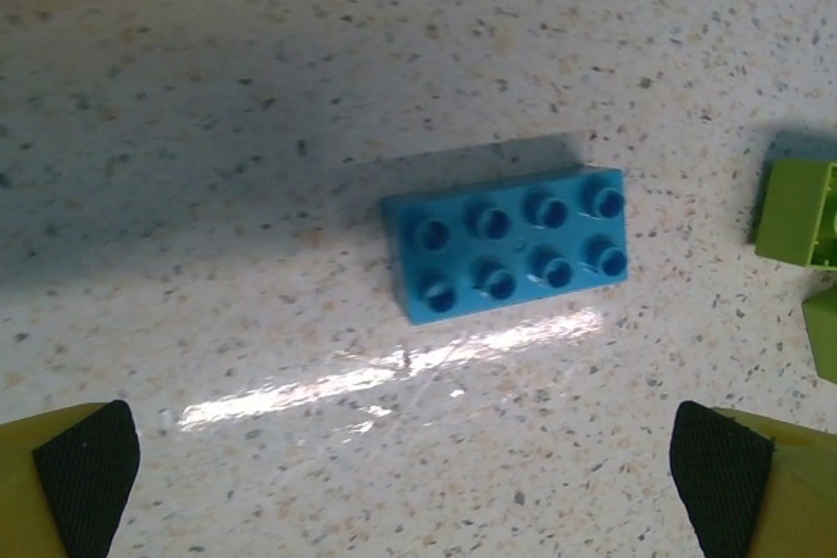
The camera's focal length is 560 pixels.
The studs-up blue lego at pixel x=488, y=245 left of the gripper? no
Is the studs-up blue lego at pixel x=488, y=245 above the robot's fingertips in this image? yes
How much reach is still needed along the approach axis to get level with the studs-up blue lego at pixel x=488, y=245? 2.3 in
